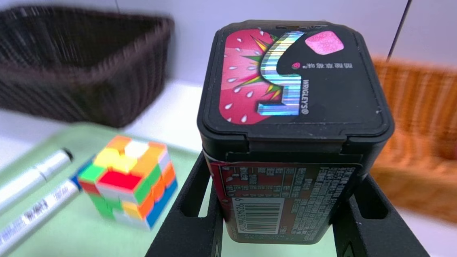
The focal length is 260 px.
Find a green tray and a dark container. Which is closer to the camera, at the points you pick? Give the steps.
Green tray: at (83, 249), depth ≈ 23.4 cm
Dark container: at (295, 124), depth ≈ 6.4 cm
Comparison: 6.4 < 23.4
Closer to the camera: dark container
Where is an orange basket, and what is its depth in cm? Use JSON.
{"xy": [439, 97], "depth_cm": 31.8}
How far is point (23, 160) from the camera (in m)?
0.31
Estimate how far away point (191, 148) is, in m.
0.34
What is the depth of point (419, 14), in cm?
29.0
